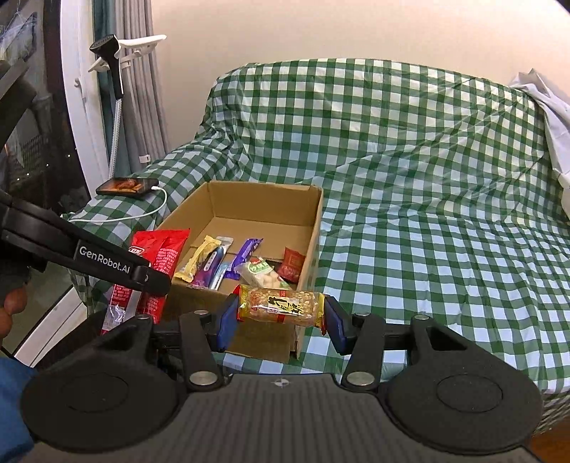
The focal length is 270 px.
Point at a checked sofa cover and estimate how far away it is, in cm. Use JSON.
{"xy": [427, 231], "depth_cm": 60.7}
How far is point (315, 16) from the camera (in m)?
0.694
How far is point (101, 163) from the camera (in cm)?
100.6
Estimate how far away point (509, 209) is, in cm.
61.3
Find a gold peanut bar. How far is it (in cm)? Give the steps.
Location: (281, 306)
Edge pixels: (279, 322), (282, 289)
Apparent size = sqrt((282 - 279)**2 + (322 - 289)**2) = 33 px
Physical size ~ 1.8 cm
Depth = focal length * physical size / apparent size = 270 * 1.8 / 33 = 14.7 cm
